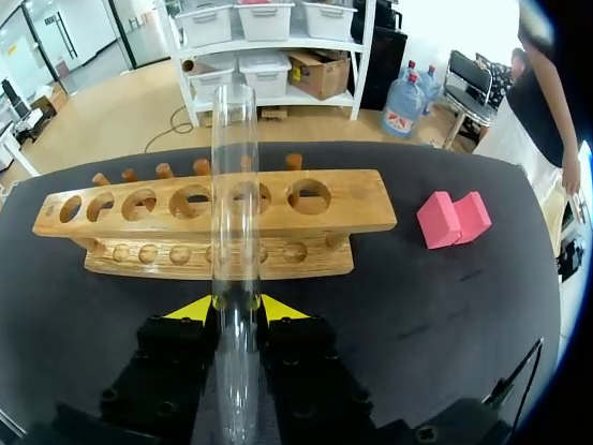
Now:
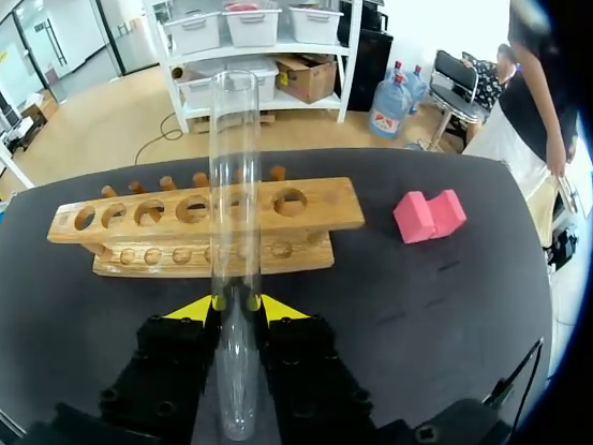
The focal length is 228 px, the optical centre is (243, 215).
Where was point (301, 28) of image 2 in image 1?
[315, 23]
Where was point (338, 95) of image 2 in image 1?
[351, 93]
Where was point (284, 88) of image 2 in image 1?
[297, 83]
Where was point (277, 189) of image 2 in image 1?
[293, 180]
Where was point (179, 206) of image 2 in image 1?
[174, 197]
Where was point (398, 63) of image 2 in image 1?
[412, 63]
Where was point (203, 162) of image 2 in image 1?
[206, 151]
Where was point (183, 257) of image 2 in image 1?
[182, 257]
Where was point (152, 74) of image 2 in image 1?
[163, 67]
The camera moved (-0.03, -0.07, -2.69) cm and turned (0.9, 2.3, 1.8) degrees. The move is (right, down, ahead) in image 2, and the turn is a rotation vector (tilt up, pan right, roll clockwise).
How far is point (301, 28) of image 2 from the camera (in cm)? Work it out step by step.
In image 1: (315, 23)
Lens distortion: too large to triangulate
Depth ≈ 91.3 cm
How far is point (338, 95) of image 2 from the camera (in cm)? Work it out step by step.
In image 1: (351, 93)
Lens distortion: too large to triangulate
Depth ≈ 141.6 cm
